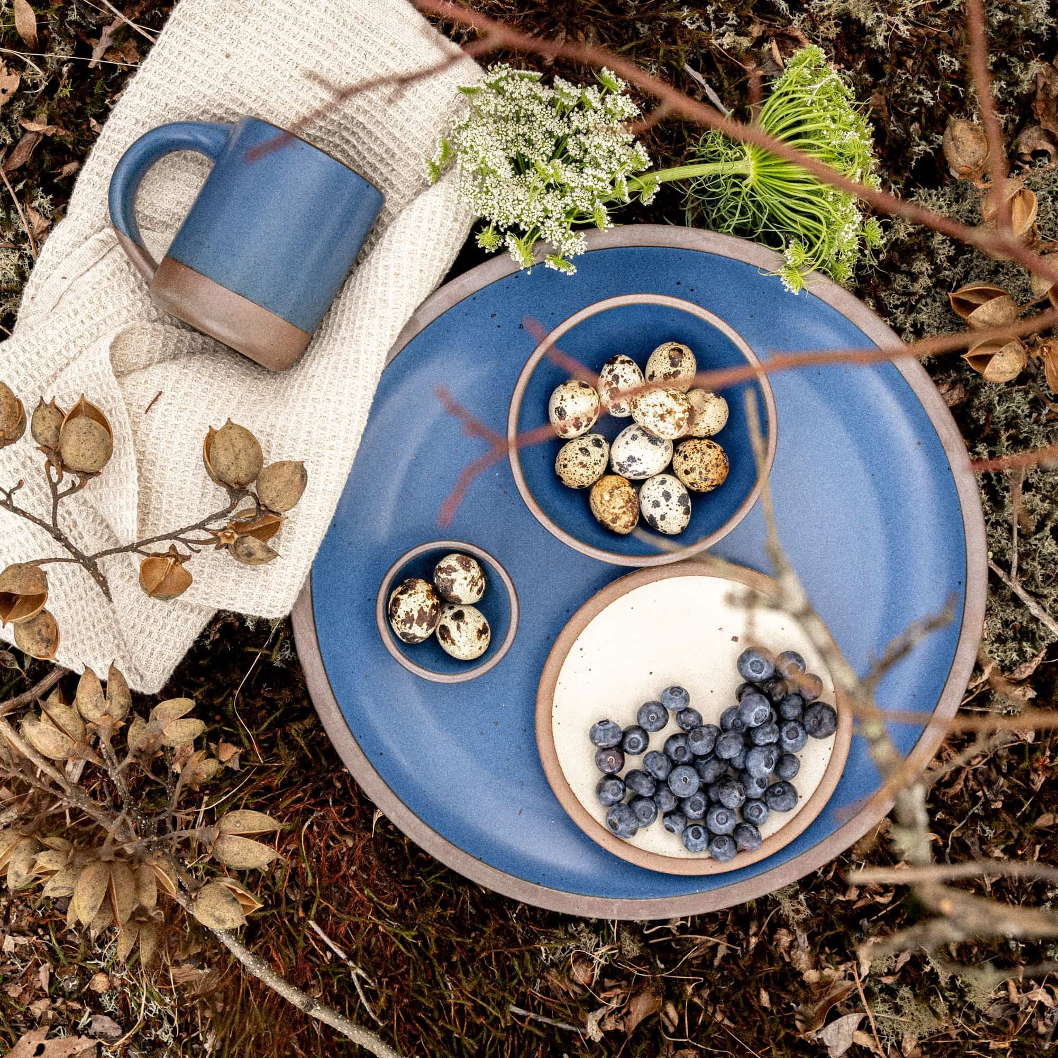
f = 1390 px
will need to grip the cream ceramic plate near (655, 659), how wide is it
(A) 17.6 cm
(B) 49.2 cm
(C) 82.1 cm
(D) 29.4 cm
A

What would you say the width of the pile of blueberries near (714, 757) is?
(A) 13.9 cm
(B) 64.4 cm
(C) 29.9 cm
A

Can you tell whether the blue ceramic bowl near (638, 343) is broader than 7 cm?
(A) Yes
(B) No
A

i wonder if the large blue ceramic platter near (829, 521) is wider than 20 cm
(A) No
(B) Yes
B

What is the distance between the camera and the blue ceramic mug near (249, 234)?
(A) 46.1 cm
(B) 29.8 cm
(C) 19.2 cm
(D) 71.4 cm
D

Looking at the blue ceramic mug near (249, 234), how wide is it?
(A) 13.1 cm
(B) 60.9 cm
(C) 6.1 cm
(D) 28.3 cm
A

